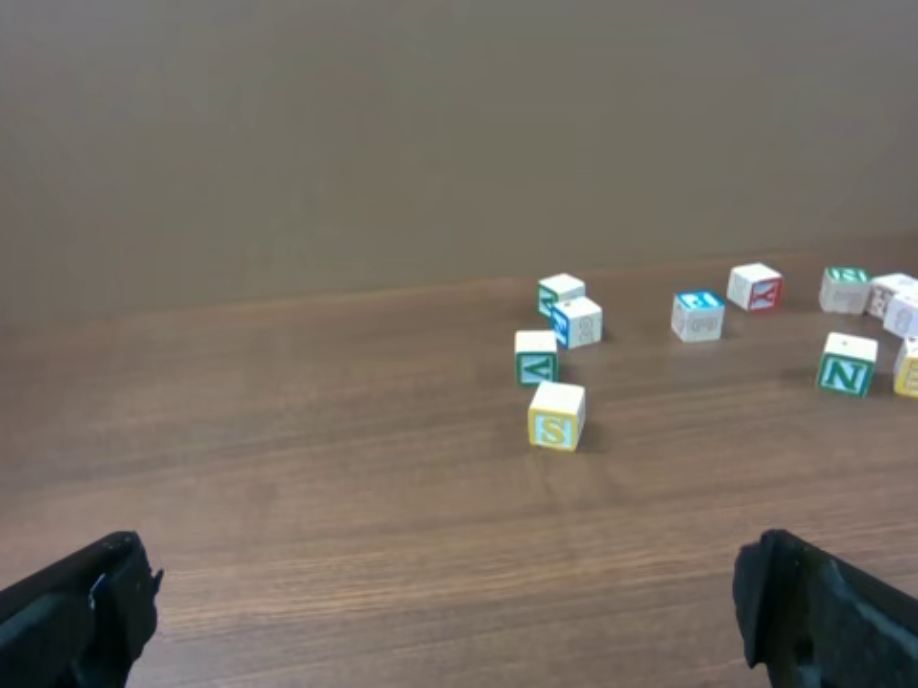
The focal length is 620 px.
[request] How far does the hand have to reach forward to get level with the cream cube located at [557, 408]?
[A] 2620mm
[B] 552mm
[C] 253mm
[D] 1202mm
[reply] C
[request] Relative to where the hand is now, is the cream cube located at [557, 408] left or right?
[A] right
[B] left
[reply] A
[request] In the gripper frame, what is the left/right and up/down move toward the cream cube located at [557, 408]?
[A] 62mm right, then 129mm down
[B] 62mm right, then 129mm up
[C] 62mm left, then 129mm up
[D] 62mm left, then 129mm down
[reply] A
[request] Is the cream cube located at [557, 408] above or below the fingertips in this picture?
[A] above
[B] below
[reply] A
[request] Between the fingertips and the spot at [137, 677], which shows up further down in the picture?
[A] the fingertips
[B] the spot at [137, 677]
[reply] B
